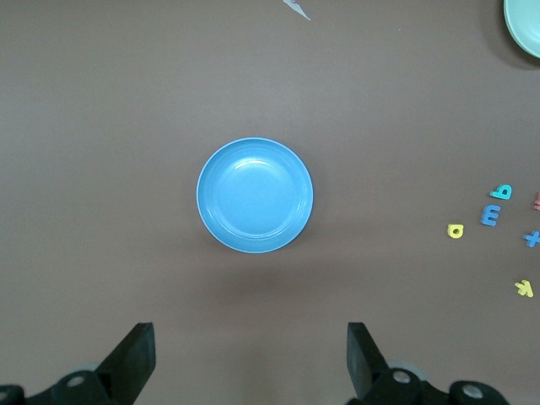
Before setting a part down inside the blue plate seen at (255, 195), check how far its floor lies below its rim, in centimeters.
~2 cm

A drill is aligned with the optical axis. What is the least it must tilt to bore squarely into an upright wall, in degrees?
~82 deg

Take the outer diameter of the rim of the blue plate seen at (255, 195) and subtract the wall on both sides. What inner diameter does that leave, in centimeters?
~18 cm

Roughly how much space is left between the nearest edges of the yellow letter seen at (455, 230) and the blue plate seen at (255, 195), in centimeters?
~25 cm

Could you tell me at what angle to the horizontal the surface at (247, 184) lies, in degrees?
~1 deg

